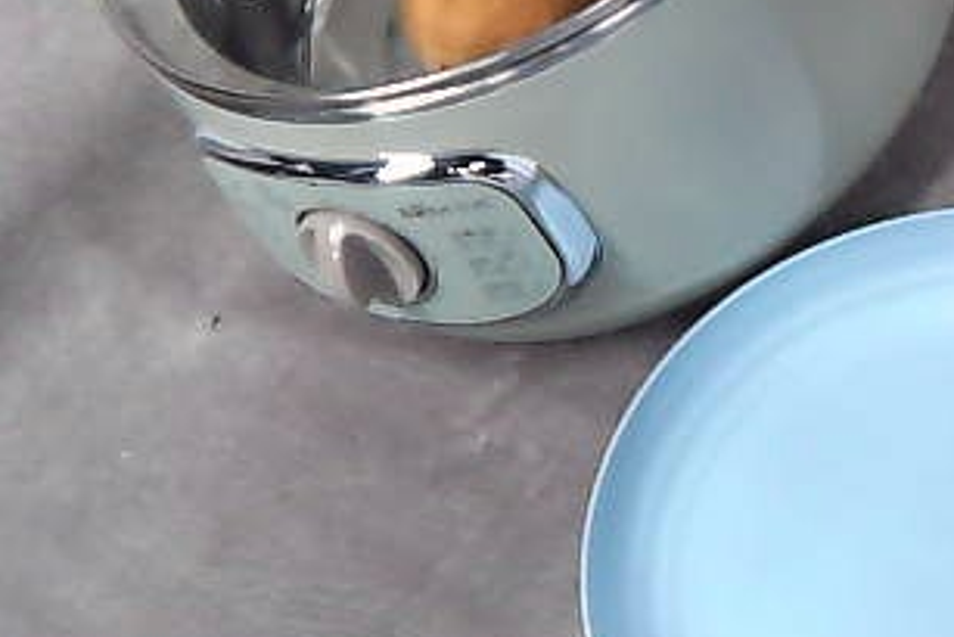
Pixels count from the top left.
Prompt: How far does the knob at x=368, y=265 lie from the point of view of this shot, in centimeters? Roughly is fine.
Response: 39 centimeters

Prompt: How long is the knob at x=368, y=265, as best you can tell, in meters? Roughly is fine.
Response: 0.04 meters

